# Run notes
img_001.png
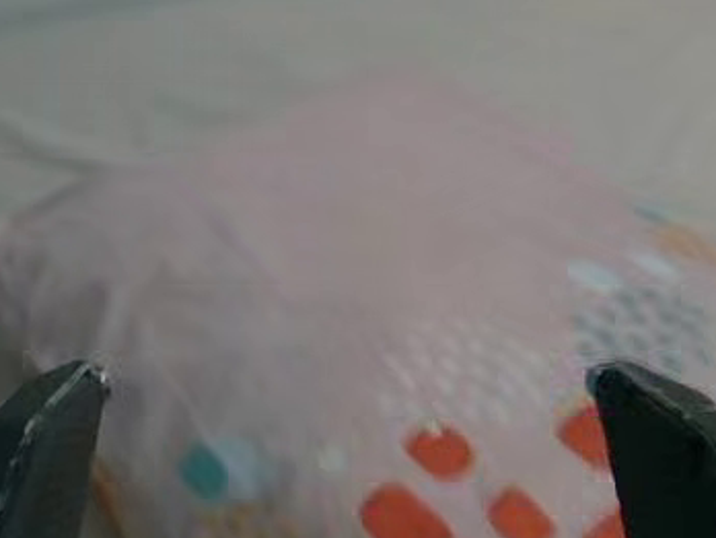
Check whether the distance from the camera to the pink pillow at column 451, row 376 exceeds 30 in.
no
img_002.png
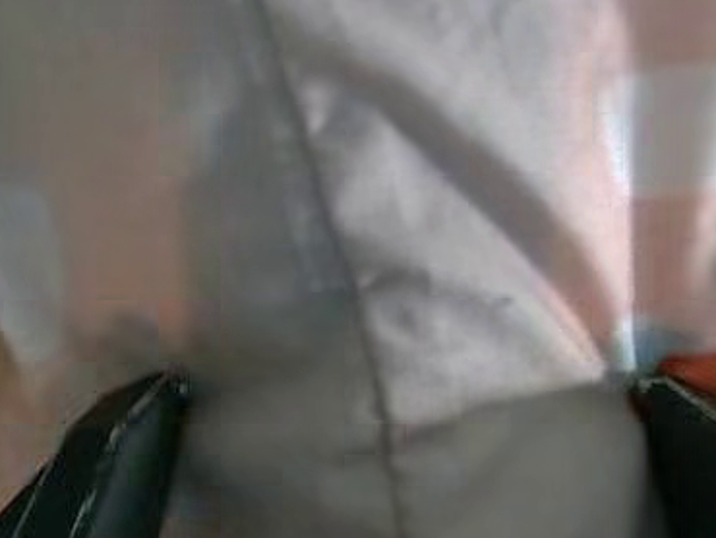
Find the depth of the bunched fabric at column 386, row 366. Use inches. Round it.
about 3 in
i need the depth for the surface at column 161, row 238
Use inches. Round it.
about 4 in
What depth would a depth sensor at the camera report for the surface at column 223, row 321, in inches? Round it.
about 4 in
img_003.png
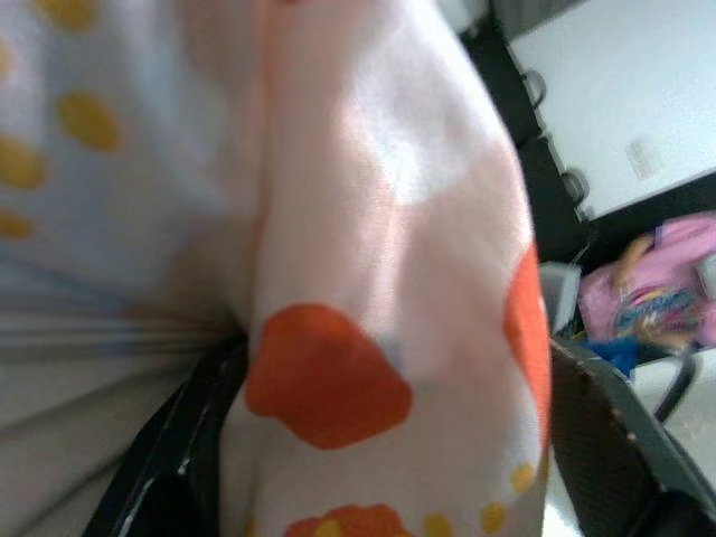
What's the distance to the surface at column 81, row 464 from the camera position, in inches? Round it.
about 3 in
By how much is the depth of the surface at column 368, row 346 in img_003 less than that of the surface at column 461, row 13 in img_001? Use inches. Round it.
31 in
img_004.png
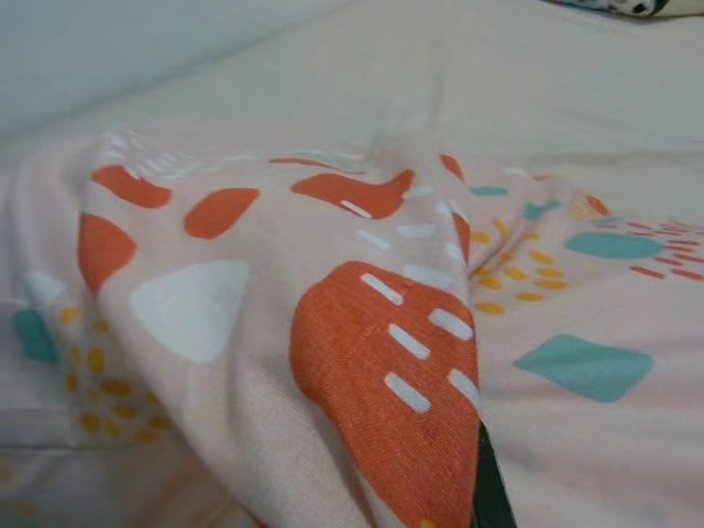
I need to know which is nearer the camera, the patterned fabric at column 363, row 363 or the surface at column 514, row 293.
the patterned fabric at column 363, row 363
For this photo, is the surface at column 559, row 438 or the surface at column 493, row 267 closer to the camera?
the surface at column 559, row 438
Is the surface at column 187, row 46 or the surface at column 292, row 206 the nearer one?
the surface at column 292, row 206
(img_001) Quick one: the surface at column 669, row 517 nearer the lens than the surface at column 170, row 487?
yes
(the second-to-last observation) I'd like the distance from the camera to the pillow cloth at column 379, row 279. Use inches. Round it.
about 3 in
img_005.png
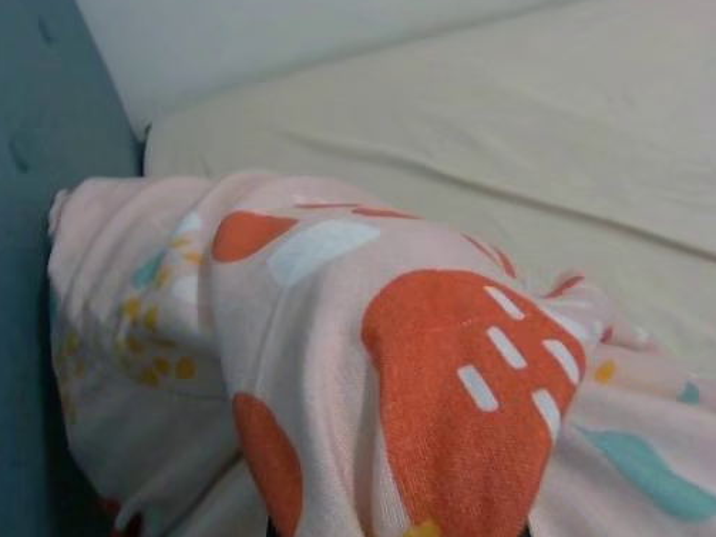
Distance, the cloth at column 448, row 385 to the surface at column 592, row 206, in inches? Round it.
about 24 in
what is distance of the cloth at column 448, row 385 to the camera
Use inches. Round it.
about 3 in
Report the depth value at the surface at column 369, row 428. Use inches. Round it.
about 3 in
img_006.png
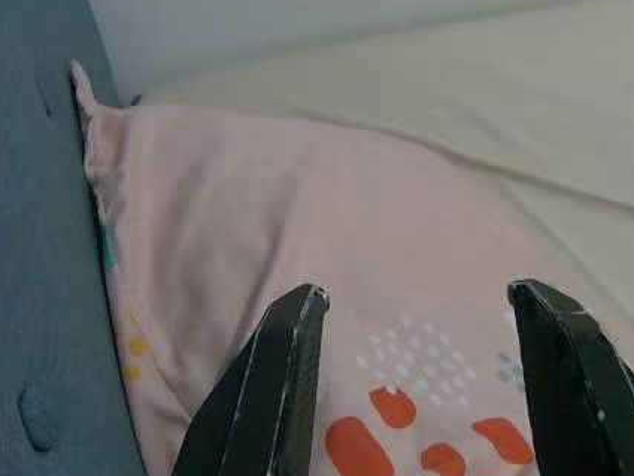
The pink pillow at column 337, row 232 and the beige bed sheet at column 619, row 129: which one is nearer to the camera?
the pink pillow
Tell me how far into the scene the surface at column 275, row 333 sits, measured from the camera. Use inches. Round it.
about 4 in
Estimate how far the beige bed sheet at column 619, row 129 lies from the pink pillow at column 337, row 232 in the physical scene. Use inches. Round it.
about 20 in
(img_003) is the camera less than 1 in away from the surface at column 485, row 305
no
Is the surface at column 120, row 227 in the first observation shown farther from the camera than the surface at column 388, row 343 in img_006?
yes
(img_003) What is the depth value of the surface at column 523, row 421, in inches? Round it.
about 3 in
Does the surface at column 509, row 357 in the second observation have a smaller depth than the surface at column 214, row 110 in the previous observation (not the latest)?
yes
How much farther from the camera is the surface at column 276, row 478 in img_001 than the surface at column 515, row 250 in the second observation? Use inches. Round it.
10 in
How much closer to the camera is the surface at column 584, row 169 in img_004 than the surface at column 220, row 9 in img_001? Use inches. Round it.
15 in
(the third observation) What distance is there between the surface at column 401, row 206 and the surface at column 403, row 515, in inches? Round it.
about 2 in
